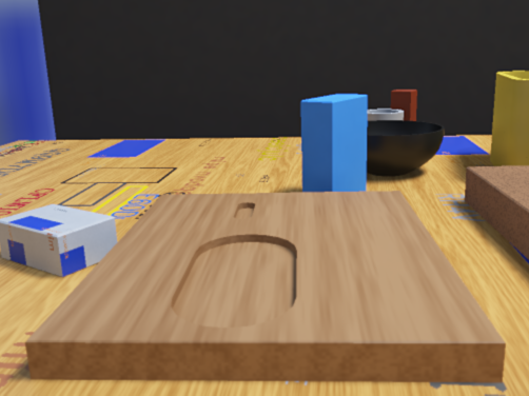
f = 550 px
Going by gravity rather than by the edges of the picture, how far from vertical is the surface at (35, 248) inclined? 0 degrees.
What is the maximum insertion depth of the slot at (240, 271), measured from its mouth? 4 millimeters.
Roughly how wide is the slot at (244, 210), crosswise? 10 millimeters.
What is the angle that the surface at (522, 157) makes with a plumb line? 0 degrees.
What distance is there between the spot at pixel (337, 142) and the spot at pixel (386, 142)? 73 millimeters.
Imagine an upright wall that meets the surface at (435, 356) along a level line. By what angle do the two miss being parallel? 0 degrees.
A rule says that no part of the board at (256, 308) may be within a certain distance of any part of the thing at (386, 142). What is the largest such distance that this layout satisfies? 74 millimeters.
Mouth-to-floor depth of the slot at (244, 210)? 4 millimeters.
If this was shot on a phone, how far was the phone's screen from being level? 75 degrees.
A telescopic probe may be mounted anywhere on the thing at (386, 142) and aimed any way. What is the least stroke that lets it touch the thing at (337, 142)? 27 millimeters.
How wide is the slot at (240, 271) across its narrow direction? 46 millimeters.
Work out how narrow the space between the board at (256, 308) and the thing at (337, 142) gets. 7 millimeters.
